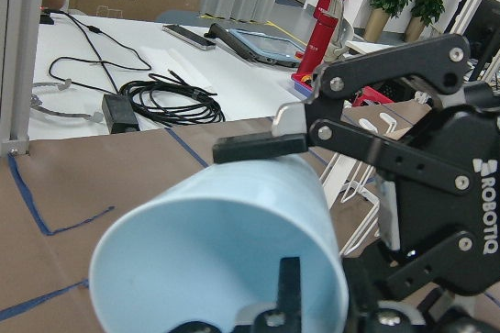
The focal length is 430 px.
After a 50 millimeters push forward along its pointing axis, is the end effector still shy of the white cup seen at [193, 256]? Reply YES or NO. NO.
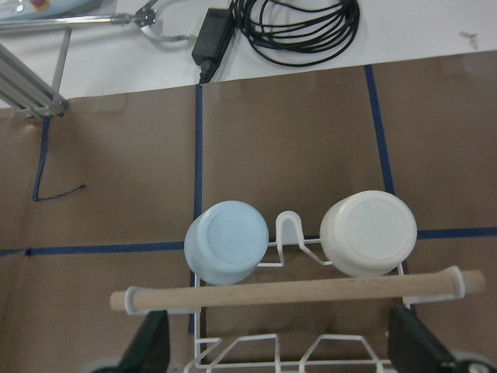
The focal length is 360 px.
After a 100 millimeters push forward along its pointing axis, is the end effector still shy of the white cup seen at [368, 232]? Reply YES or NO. YES.
